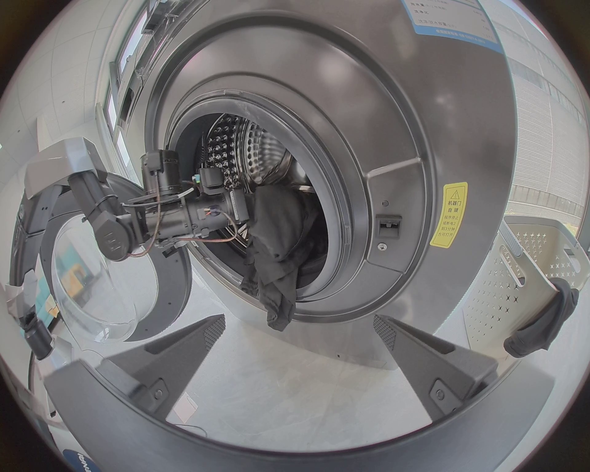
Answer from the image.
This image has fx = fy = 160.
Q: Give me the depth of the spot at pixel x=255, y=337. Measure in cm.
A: Around 52.5cm
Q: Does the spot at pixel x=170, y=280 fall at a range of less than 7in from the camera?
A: No
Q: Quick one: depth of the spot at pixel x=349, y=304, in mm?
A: Around 214mm
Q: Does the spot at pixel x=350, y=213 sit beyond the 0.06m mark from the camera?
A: Yes
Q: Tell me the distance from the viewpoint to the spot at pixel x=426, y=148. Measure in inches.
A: Around 3.0in
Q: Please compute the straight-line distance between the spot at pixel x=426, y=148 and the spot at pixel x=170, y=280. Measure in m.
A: Around 0.477m
